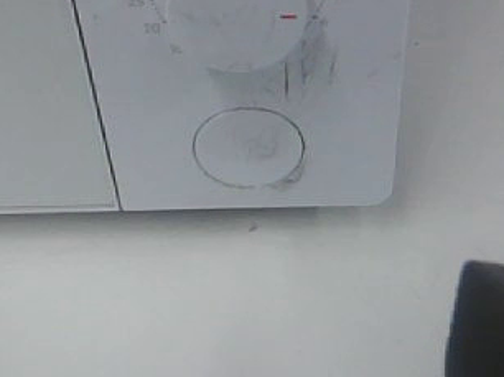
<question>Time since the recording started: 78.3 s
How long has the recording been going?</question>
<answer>The recording has been going for 78.3 seconds.</answer>
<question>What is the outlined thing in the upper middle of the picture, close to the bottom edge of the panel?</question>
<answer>a round white button</answer>
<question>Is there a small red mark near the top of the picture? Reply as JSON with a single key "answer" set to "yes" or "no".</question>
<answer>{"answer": "yes"}</answer>
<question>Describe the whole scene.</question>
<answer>The photo is a close-up of the lower corner of a white appliance with a control panel, which has part of a dial with a red mark and a round button below it. The panel has dark scuffs and smudges on it. Below and to the right is a plain pale surface, and a dark object pokes in at the lower right edge.</answer>
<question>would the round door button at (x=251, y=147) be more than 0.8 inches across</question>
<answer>yep</answer>
